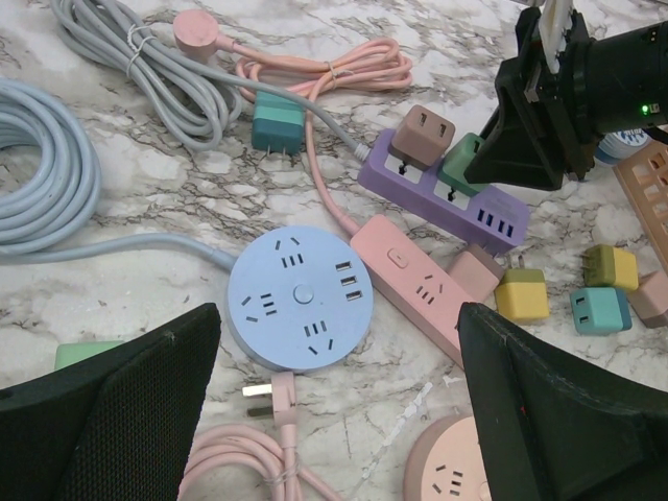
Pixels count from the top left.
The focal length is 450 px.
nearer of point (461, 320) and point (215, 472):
point (461, 320)
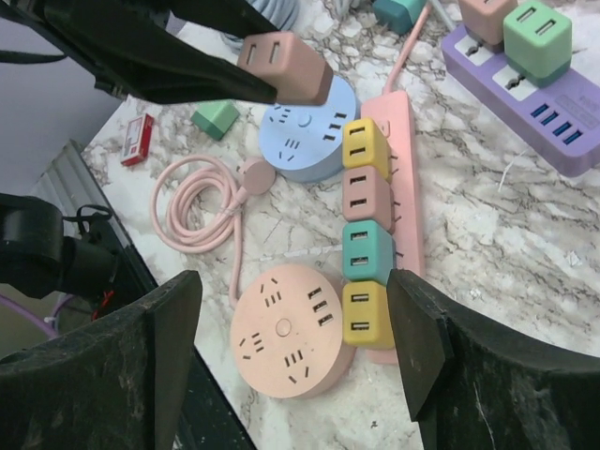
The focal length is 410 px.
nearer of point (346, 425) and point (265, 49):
point (265, 49)
